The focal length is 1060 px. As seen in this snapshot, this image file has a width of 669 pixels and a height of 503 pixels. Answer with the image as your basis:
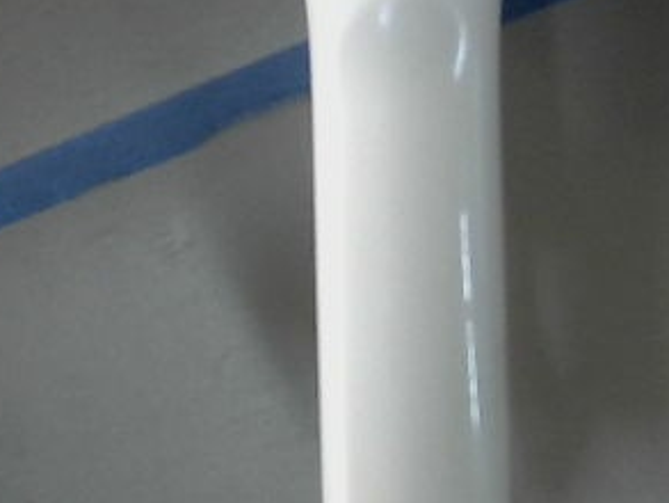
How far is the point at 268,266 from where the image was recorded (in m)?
0.192

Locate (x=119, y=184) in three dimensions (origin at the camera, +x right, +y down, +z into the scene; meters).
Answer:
(-0.039, -0.012, 0.192)

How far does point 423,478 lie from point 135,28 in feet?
0.319

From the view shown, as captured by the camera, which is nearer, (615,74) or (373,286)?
(373,286)

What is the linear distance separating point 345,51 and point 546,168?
61mm

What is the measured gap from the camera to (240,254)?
0.192m

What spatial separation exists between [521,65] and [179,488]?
0.102 meters

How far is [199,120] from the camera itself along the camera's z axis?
0.614 ft

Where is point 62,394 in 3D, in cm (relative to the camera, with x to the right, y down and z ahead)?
(-5.3, 2.8, 20.3)

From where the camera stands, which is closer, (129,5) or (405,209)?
(405,209)

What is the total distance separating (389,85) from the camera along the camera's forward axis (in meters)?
0.130

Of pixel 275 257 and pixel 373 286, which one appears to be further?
pixel 275 257

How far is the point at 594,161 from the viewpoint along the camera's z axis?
18.0cm

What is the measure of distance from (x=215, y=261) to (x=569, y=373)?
6.7 centimetres

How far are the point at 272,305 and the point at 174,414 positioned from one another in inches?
1.18

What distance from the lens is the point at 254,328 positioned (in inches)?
7.68

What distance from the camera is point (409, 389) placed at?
13.0 cm

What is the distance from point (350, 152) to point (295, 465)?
8.7 cm

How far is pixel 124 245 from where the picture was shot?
0.638 feet

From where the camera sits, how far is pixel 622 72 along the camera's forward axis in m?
0.176

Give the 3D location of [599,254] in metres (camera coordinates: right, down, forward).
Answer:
(0.046, 0.001, 0.184)
